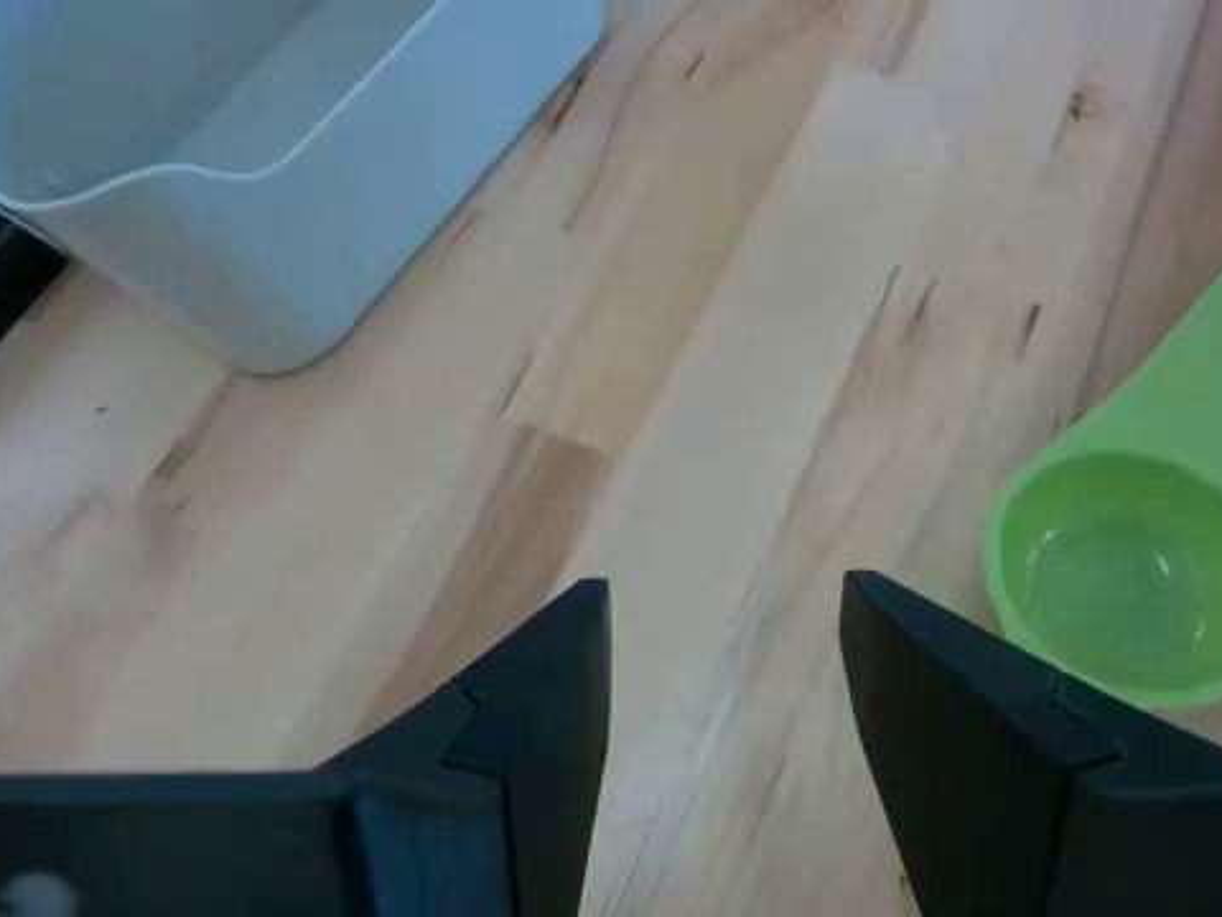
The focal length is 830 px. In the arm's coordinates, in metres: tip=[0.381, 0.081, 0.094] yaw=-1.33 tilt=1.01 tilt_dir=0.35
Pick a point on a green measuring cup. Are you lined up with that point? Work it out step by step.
Green measuring cup: at (1162, 533)
Going straight down, the gripper lands at: (762, 780)
Error right in the image ~ 0.085 m
Error up in the image ~ 0.039 m
Image right, in the arm's axes = (cos(yaw), sin(yaw)) = (cos(-1.33), sin(-1.33)) = (0.238, -0.971)
Image up, in the arm's axes = (-sin(yaw), cos(yaw)) = (0.971, 0.238)
Move = error right * image right + error up * image up = 0.085 * (0.238, -0.971) + 0.039 * (0.971, 0.238) = (0.058, -0.073) m
New position = tip + move = (0.381, 0.081) + (0.058, -0.073) = (0.439, 0.008) m
Length of the move = sqrt(0.058**2 + (-0.073)**2) = 0.093 m
Lined up (within 0.02 m)? 0.093 >= 0.02, so no
